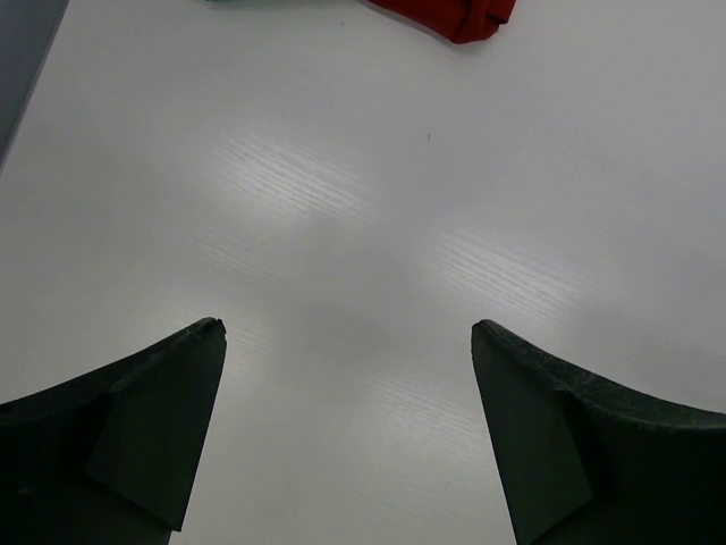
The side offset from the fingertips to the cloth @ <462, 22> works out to 8 cm to the right.
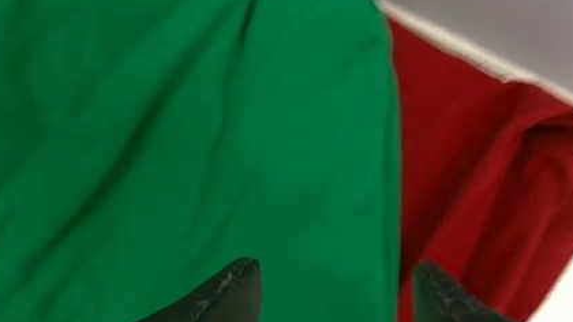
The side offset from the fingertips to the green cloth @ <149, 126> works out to 9 cm to the left.
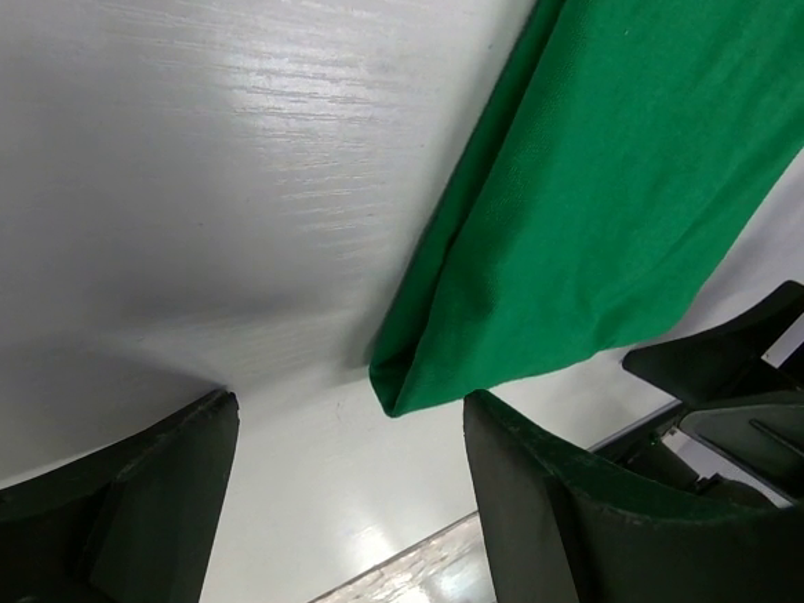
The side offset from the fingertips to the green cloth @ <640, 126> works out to 8 cm to the right.
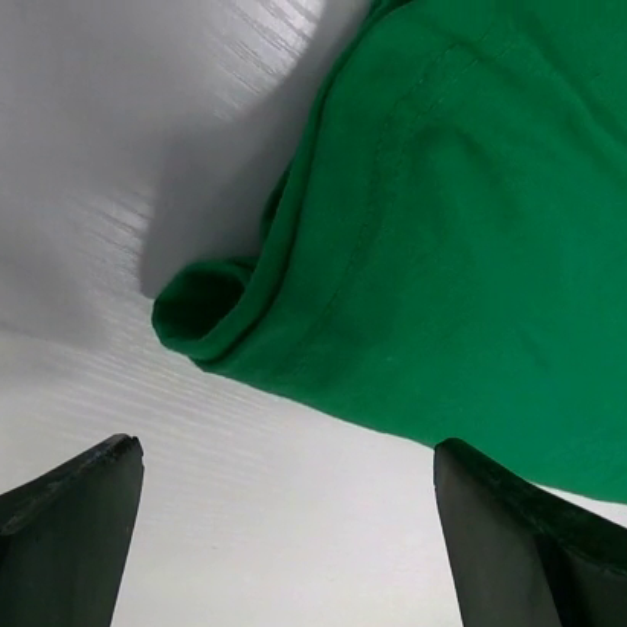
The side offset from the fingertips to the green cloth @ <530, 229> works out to 7 cm to the right.
